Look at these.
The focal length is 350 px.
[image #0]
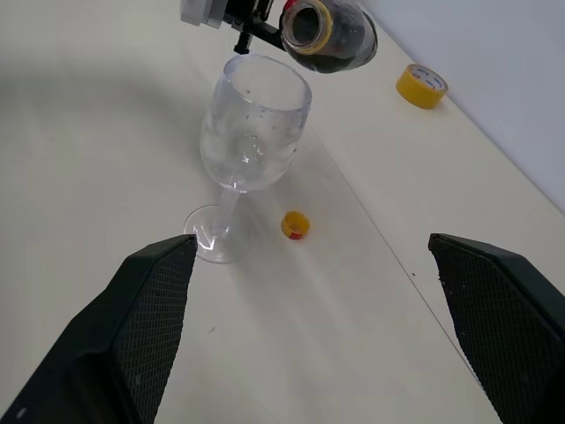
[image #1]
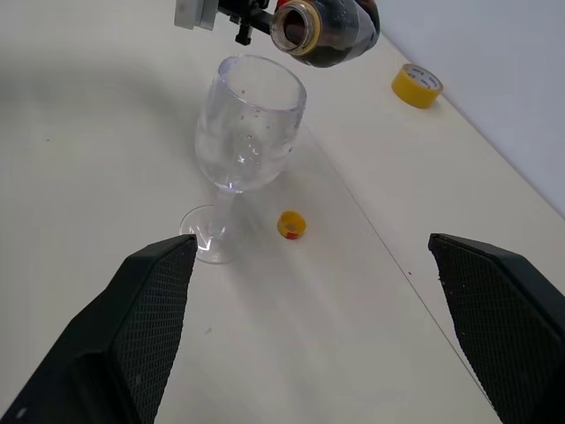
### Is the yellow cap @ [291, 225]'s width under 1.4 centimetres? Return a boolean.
False

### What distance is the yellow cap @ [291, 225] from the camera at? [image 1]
37.2 centimetres

